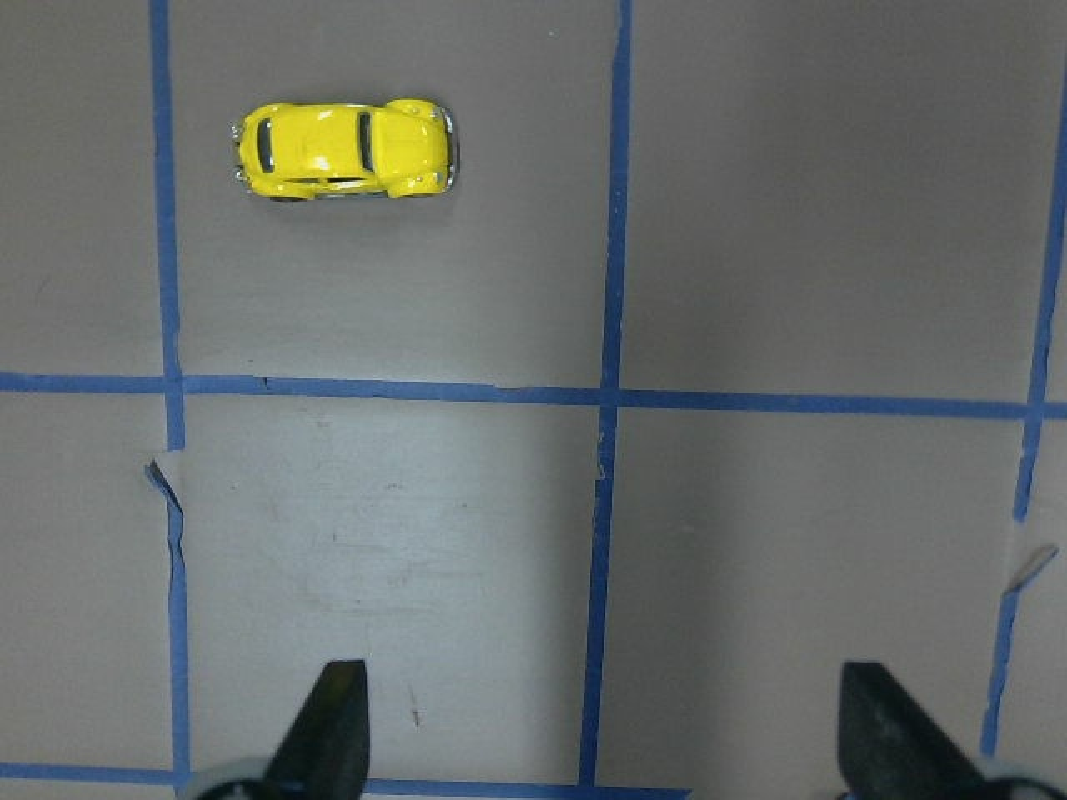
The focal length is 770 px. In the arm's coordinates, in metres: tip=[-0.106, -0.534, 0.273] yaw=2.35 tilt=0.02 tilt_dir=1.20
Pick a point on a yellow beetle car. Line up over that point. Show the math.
Yellow beetle car: at (345, 150)
Where the gripper would land: (555, 441)
Offset right in the picture ≈ -0.104 m
Offset up in the picture ≈ 0.155 m
Picture right, in the arm's axes = (cos(yaw), sin(yaw)) = (cos(2.35), sin(2.35)) = (-0.703, 0.711)
Picture up, in the arm's axes = (-sin(yaw), cos(yaw)) = (-0.711, -0.703)
Move = offset right × picture right + offset up × picture up = -0.104 × (-0.703, 0.711) + 0.155 × (-0.711, -0.703) = (-0.037, -0.183) m
Goal = tip + move = (-0.106, -0.534) + (-0.037, -0.183) = (-0.143, -0.717) m
Distance to move = √((-0.037)² + (-0.183)²) = 0.187 m
Lined up before moving (within 0.02 m)? 0.187 ≥ 0.02, so no
